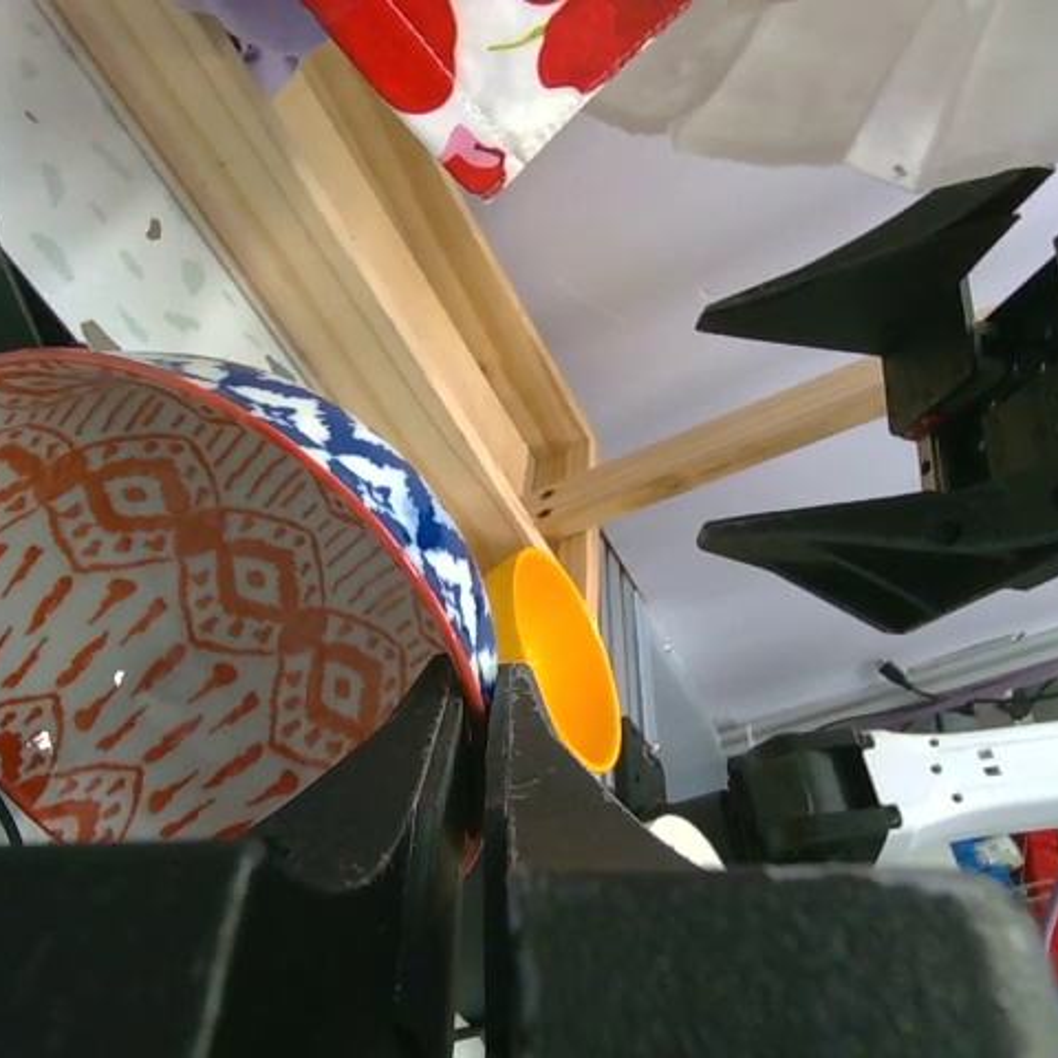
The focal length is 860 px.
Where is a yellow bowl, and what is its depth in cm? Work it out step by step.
Pixel: (547, 629)
Opposite edges: (509, 558), (607, 770)
Span in the image = √((607 − 509)² + (770 − 558)²) = 234 px
Physical span ≈ 11.1 cm
Distance from the camera = focal length × physical span ÷ span in the image = 860 × 11.1 ÷ 234 = 40.8 cm
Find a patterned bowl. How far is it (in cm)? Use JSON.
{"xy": [170, 583], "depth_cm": 16.8}
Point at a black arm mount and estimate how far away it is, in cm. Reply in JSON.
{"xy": [1052, 463], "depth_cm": 22.9}
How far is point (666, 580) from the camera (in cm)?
80.3
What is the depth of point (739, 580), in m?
0.80
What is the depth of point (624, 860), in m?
0.07
